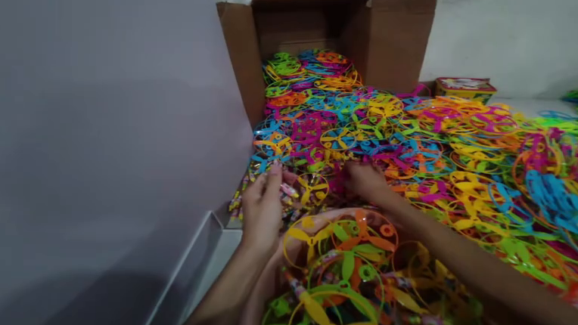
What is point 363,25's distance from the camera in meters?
0.618

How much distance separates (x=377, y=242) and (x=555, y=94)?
1.379 metres

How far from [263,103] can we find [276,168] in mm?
491

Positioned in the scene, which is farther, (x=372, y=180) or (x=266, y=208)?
(x=372, y=180)

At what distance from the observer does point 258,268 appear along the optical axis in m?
0.315

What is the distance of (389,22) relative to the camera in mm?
539

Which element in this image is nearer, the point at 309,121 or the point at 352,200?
the point at 352,200

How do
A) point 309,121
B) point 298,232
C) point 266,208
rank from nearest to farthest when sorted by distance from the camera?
point 266,208 < point 298,232 < point 309,121

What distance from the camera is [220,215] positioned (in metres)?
0.531

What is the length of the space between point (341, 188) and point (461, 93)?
81.1 centimetres

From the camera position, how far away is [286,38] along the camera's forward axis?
886 mm

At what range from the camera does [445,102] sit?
0.638 m

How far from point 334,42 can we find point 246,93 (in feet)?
1.836

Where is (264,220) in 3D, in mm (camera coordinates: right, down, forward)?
(-28, 88, 319)

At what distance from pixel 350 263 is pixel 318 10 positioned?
3.320 ft

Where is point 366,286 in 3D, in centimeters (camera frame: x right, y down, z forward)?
(9.8, 19.7, 35.2)

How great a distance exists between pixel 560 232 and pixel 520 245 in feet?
0.277

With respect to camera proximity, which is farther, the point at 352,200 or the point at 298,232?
the point at 352,200

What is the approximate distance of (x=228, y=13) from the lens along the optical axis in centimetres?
46.2

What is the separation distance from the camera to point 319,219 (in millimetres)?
436

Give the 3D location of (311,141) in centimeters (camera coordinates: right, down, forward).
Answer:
(6.4, -7.8, 67.1)

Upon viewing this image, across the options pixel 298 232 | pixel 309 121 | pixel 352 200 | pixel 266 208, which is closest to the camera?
pixel 266 208

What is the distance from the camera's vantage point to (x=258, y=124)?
29.23 inches
